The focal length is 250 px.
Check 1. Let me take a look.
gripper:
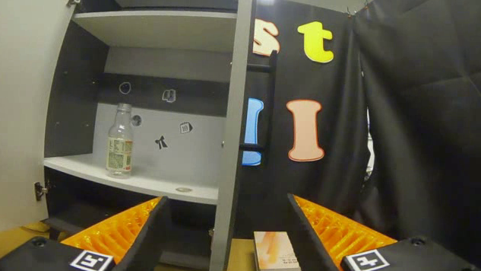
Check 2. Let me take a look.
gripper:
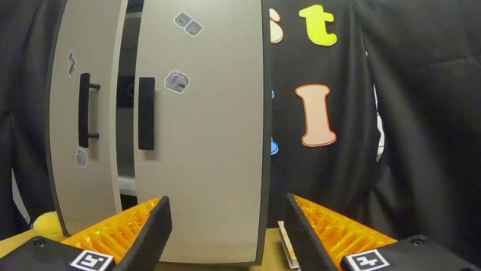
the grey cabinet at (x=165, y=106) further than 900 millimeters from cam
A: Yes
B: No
B
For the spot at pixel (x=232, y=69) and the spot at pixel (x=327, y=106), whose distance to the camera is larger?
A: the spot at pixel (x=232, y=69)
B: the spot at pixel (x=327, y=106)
B
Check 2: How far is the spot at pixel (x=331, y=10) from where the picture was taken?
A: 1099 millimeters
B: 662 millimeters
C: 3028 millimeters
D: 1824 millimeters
A
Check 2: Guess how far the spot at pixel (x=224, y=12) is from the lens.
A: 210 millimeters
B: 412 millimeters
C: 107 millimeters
B
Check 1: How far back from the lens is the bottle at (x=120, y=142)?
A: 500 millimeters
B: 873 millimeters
A
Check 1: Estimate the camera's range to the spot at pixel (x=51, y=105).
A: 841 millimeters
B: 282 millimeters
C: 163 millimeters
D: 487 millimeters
D
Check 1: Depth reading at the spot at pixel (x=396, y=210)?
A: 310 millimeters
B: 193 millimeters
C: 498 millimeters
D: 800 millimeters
D
